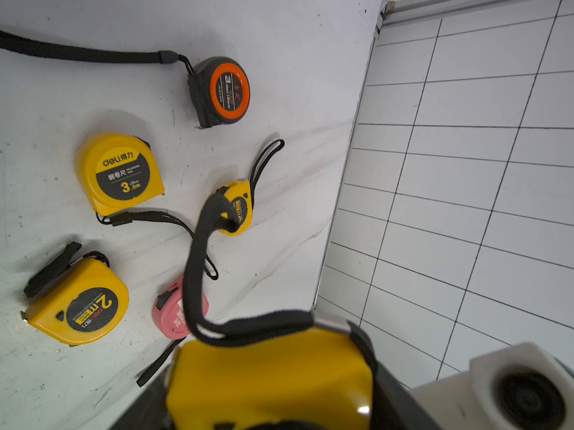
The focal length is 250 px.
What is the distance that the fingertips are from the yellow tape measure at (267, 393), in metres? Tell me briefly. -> The yellow tape measure at (267, 393) lies roughly 0.03 metres from the fingertips.
